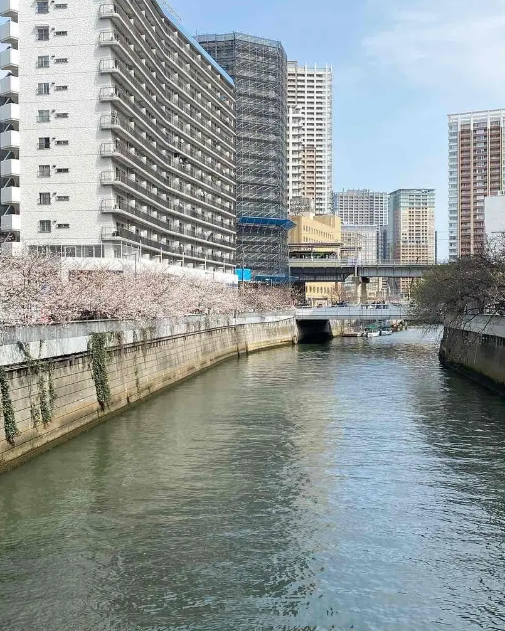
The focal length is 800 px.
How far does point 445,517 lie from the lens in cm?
2144

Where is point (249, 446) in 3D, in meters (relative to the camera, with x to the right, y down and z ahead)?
(-0.14, 5.17, 31.52)

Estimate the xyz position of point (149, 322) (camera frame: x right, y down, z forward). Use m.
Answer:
(-6.81, 0.48, 52.57)

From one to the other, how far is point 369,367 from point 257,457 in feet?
138

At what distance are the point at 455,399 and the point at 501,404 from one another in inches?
112

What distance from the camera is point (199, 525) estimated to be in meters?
20.4

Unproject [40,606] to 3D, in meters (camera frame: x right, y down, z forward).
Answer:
(-3.99, 5.49, 14.89)

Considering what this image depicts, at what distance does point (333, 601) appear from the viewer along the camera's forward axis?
15.4 meters

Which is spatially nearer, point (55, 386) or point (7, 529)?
point (7, 529)

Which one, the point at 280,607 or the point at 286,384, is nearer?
the point at 280,607

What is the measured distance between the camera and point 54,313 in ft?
140

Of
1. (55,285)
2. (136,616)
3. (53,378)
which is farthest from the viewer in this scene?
(55,285)

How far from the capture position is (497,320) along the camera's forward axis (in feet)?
179

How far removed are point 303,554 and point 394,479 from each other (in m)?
8.37

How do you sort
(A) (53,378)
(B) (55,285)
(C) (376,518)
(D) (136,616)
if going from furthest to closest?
(B) (55,285), (A) (53,378), (C) (376,518), (D) (136,616)

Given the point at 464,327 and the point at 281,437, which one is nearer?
the point at 281,437

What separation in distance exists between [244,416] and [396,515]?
1896 cm

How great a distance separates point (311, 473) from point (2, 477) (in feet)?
33.4

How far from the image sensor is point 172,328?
59792 millimetres

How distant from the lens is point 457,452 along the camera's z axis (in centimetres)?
3089

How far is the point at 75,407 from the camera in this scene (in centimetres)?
3492

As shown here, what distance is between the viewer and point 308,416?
130ft

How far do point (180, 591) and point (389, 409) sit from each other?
94.0 feet
